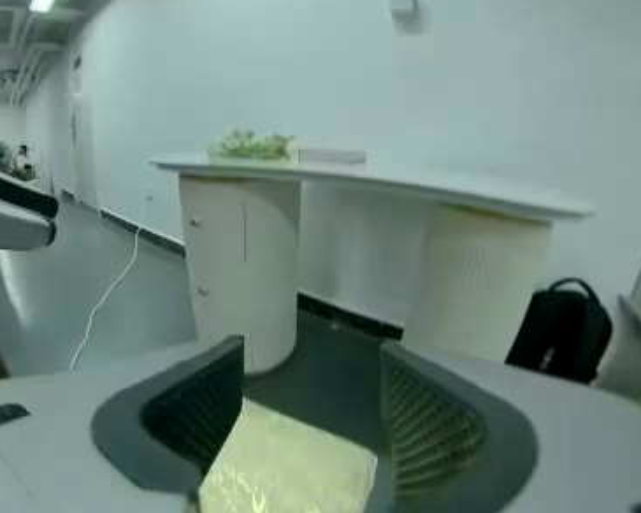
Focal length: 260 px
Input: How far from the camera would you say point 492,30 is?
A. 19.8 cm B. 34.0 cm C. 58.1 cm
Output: C
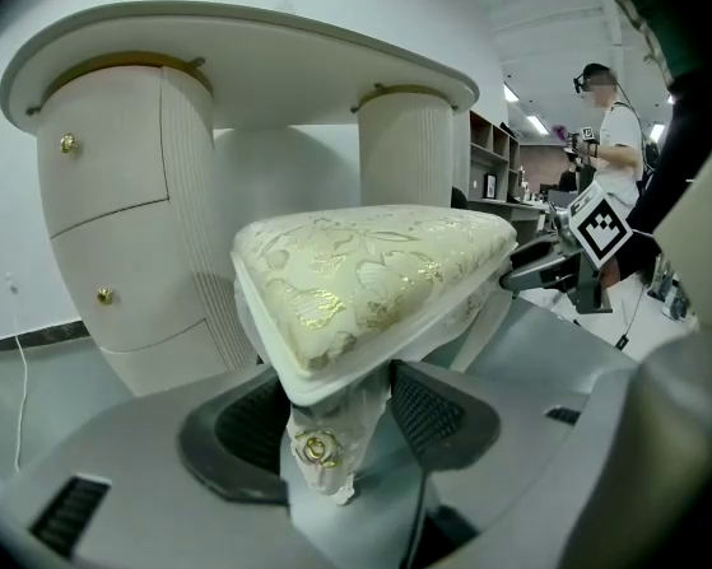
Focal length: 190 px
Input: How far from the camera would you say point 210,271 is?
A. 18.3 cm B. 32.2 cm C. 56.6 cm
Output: B
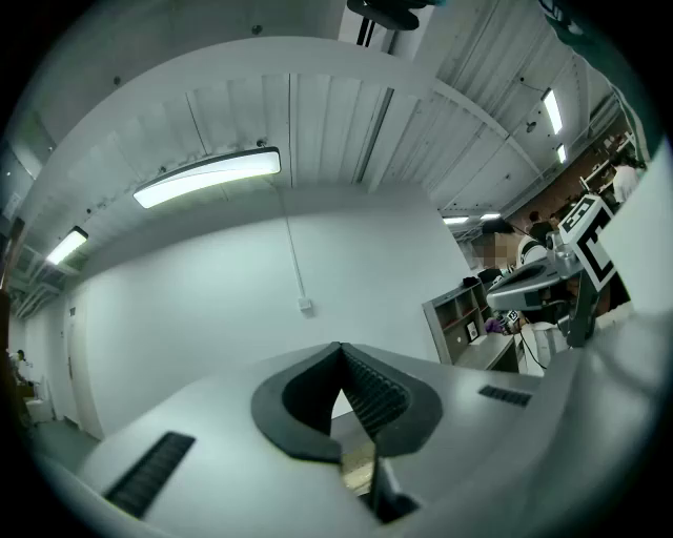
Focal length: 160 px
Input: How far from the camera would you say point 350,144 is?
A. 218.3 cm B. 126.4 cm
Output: B
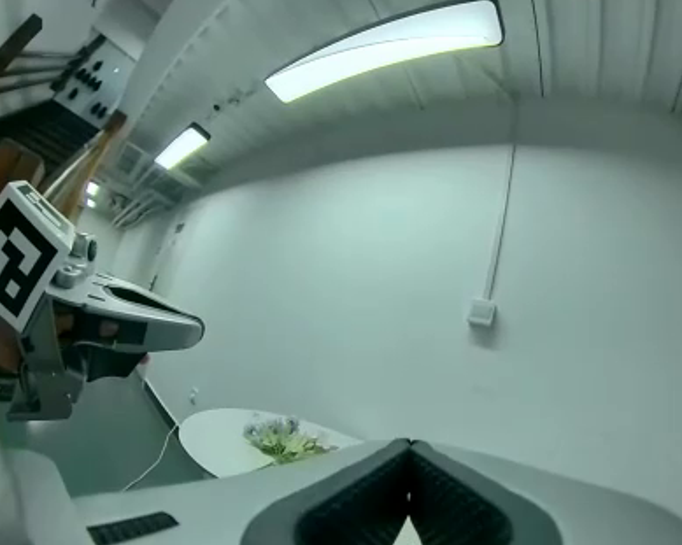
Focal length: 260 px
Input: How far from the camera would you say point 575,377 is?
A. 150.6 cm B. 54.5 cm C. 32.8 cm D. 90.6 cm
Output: B
